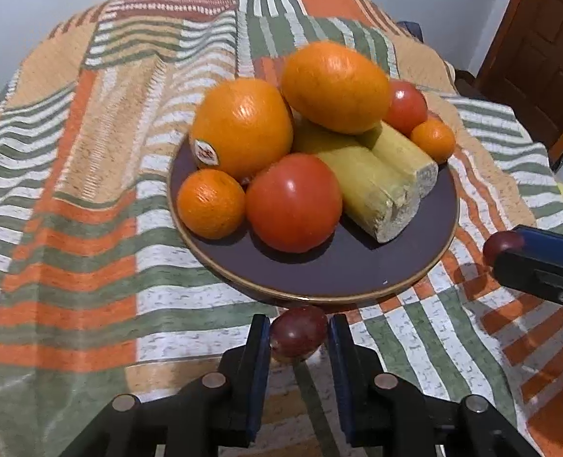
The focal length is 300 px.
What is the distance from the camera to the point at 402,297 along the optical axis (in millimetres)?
150

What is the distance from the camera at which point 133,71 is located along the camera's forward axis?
0.25 m

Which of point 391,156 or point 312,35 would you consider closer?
point 391,156

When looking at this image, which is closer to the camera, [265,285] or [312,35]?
[265,285]

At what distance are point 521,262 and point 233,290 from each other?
14.0 centimetres

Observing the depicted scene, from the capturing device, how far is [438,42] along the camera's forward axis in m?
1.40

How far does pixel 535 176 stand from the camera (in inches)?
8.67

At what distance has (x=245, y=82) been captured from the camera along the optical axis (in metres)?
0.16

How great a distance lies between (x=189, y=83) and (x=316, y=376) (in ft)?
0.81

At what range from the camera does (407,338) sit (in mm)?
133

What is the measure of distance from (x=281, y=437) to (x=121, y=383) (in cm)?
8.0

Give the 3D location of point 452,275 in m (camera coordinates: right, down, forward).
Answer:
(0.099, 0.026, 0.153)

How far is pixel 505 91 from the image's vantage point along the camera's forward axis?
1.42m

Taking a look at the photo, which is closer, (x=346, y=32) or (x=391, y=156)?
(x=391, y=156)

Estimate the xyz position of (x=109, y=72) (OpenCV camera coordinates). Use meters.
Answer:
(-0.187, -0.170, 0.255)

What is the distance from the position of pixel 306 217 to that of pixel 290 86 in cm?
7.1

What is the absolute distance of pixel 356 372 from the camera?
7.8 centimetres

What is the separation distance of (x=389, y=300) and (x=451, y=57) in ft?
6.87

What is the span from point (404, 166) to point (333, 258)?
0.226 feet

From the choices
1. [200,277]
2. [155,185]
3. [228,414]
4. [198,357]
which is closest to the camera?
[228,414]

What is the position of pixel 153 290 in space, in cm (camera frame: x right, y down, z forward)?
(-6.5, 3.0, 14.1)

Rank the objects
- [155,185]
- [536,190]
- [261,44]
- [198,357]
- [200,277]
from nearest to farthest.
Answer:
[198,357] → [200,277] → [155,185] → [536,190] → [261,44]

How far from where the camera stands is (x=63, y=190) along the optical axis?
16.6 cm
